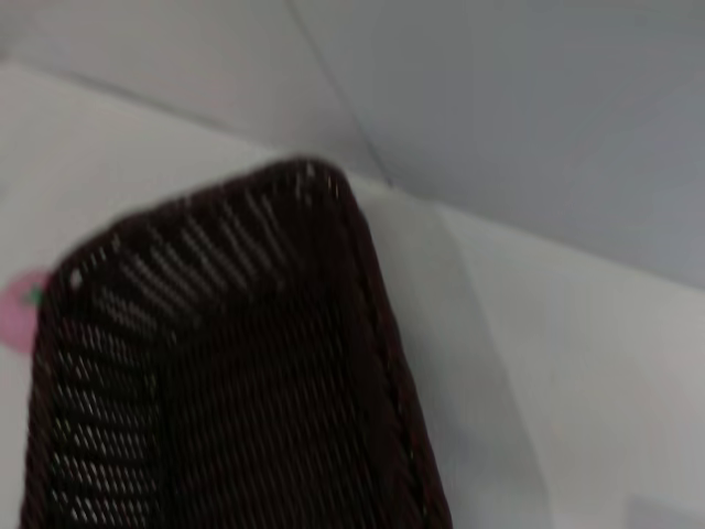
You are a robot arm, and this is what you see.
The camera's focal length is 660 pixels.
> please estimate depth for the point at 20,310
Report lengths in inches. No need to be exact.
20 inches.
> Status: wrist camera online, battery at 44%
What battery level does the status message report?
The battery is at 44%.
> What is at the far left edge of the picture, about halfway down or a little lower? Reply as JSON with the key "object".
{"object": "blurry round pink thing with a bit of green"}
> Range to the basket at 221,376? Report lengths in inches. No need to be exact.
18 inches.
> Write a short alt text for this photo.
Empty dark woven basket on a white surface
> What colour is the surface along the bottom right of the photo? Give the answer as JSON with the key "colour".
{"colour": "white"}
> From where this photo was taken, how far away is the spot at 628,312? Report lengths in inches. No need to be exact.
16 inches.
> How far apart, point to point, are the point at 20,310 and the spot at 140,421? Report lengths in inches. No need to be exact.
6 inches.
